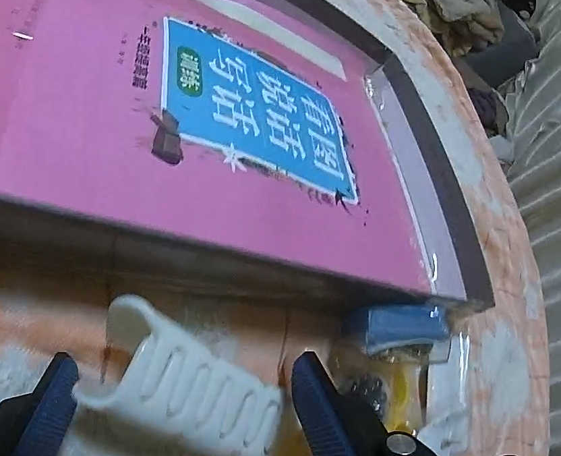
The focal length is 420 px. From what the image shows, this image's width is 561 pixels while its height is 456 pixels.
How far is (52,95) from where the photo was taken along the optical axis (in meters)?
0.132

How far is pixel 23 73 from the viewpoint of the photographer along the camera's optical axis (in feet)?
0.415

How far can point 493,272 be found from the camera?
38.2 cm

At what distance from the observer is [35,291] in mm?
101

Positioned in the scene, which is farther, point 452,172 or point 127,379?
point 452,172

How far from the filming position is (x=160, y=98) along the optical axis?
0.167 meters

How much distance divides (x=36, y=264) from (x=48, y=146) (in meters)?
0.046

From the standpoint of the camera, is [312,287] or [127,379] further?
[312,287]

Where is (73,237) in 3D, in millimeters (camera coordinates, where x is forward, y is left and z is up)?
(89, 48, -2)

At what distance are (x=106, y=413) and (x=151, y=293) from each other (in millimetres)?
54

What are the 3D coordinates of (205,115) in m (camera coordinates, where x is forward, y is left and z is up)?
(0.179, 0.032, 0.051)

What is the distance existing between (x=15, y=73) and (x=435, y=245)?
0.261m

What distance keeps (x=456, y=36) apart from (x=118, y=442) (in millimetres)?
1916

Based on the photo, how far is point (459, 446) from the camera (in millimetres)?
197

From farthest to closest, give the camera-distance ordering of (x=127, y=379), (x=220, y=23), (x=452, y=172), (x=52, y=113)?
(x=452, y=172), (x=220, y=23), (x=52, y=113), (x=127, y=379)

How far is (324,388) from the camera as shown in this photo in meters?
0.097

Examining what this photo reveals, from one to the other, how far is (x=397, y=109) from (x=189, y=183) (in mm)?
227

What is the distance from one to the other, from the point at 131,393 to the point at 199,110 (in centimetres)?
13.2

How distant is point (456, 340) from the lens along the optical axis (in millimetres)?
236

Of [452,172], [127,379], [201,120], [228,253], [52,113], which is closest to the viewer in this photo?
[127,379]

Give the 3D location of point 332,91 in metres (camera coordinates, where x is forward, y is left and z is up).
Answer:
(0.287, -0.041, 0.097)

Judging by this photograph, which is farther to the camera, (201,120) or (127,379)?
(201,120)

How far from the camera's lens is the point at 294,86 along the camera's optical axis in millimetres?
245
